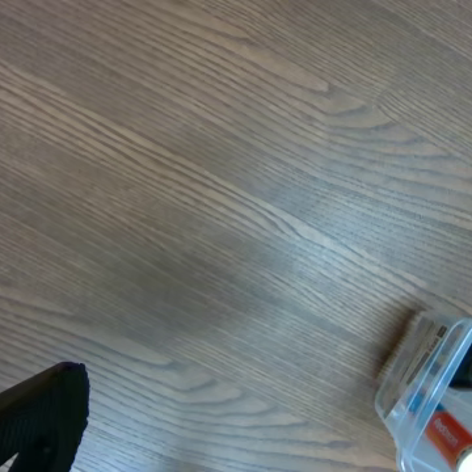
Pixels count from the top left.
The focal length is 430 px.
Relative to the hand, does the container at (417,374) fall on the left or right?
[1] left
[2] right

2

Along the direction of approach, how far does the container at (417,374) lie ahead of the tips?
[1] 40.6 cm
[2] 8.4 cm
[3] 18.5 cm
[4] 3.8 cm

3

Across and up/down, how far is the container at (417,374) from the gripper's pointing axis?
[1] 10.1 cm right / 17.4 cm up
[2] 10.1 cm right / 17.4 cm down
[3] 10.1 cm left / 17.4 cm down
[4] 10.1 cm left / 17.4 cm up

2

